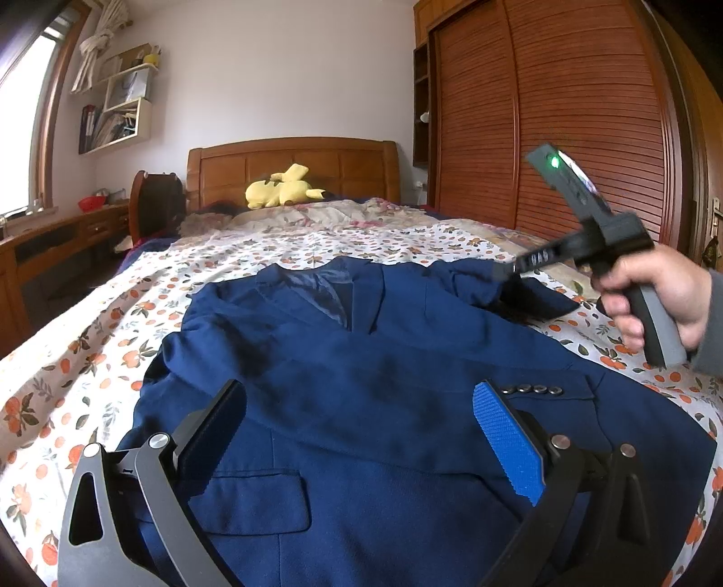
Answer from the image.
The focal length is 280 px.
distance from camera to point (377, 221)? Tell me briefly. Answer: From the viewpoint of this photo, point (377, 221) is 133.1 centimeters away.
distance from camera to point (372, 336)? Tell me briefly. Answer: From the viewpoint of this photo, point (372, 336) is 30.4 centimeters away.
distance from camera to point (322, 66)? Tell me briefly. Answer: From the viewpoint of this photo, point (322, 66) is 144.2 centimeters away.
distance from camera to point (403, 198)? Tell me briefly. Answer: From the viewpoint of this photo, point (403, 198) is 201.9 centimeters away.
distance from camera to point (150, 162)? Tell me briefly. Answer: From the viewpoint of this photo, point (150, 162) is 135.3 centimeters away.
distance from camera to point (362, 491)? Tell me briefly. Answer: From the viewpoint of this photo, point (362, 491) is 13.8 centimeters away.
